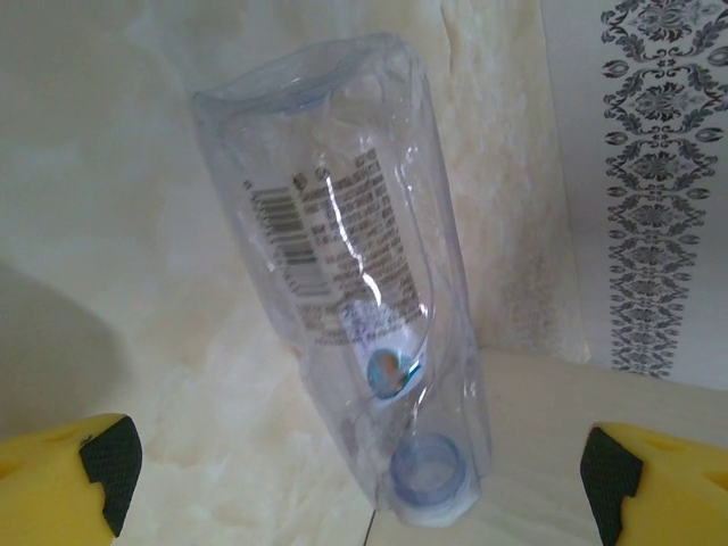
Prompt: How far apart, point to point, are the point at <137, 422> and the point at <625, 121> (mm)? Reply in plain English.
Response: Roughly 356 millimeters in a straight line.

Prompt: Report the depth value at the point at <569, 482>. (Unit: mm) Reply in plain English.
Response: Looks like 182 millimeters.

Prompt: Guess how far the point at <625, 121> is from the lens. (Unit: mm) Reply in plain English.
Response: Looks like 319 millimeters.

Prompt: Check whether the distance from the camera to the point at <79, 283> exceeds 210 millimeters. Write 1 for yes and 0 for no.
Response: 0

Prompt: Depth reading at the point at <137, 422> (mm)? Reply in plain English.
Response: The point at <137, 422> sits about 109 millimeters away.

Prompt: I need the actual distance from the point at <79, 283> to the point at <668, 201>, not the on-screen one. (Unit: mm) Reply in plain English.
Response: 419 millimeters or so.

